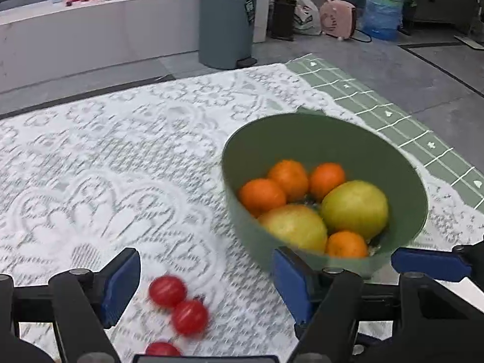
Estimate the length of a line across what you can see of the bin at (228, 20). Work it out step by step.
Physical size ≈ 24.6 cm
Opposite edges: (198, 19), (255, 20)
Size in the image = sqrt((255 - 198)^2 + (20 - 19)^2) = 57 px
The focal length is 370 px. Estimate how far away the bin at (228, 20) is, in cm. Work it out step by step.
Distance = focal length * physical size / size in the image = 370 * 24.6 / 57 = 159.7 cm
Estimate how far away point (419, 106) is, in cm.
146.6
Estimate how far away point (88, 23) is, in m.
1.416
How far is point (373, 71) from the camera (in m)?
1.714
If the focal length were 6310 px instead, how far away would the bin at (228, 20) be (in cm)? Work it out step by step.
Distance = focal length * physical size / size in the image = 6310 * 24.6 / 57 = 2723.3 cm
